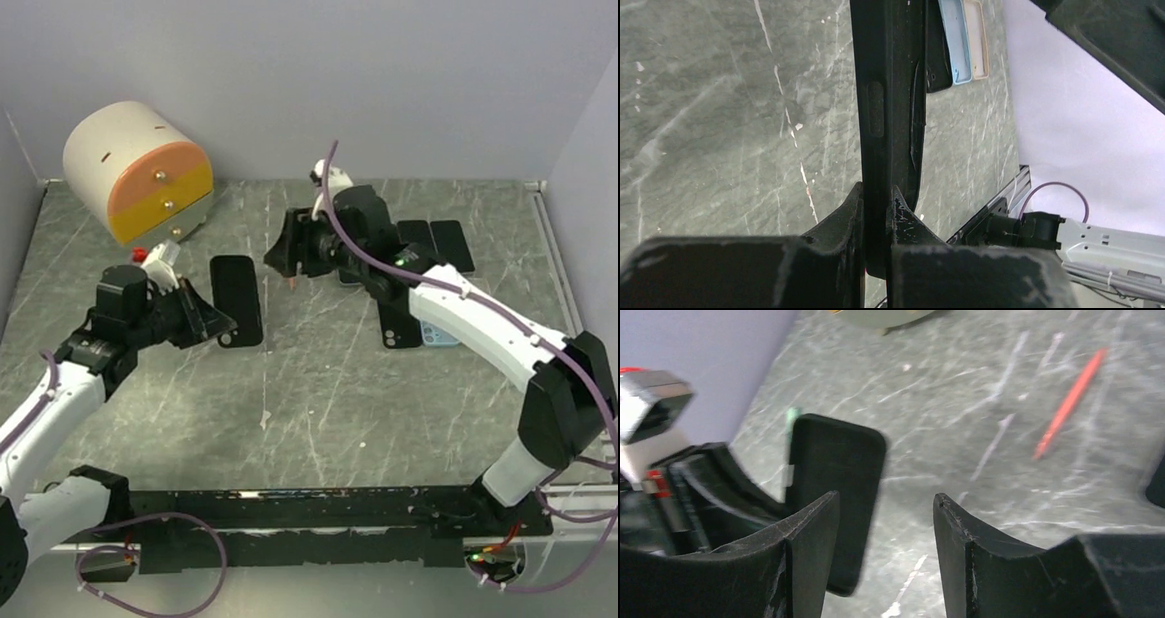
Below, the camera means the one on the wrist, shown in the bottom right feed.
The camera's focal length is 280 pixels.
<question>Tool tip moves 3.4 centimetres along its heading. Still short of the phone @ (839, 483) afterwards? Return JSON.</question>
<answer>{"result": true}</answer>
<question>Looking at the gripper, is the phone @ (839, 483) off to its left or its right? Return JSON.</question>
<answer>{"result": "left"}</answer>
